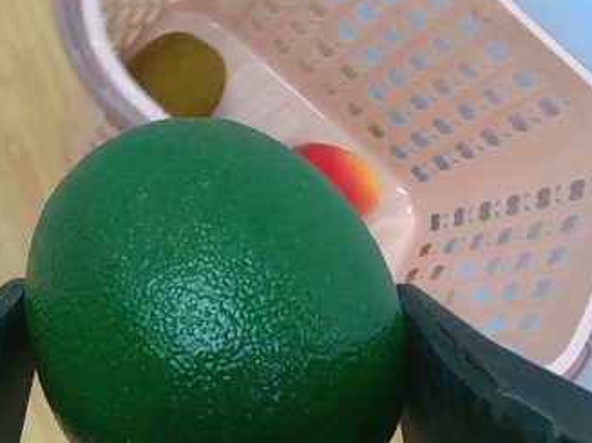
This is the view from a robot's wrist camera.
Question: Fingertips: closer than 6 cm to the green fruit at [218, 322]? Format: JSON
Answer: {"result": true}

